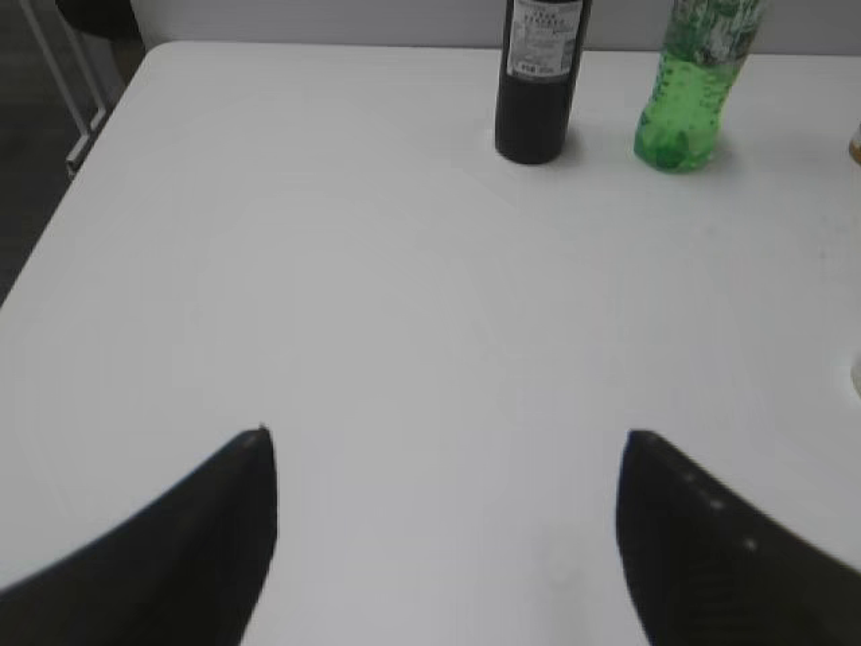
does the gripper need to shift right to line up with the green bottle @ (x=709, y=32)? Yes
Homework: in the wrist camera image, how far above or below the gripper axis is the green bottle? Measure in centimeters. Up 8.2 cm
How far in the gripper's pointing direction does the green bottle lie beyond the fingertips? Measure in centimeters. 38.6 cm
